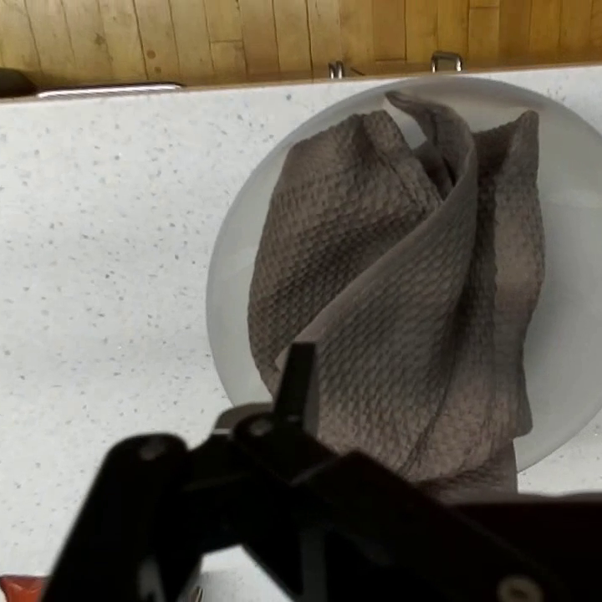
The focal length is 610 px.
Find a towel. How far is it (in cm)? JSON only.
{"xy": [364, 216], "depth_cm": 25.1}
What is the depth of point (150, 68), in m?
1.028
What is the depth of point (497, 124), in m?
0.269
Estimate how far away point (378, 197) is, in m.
0.251
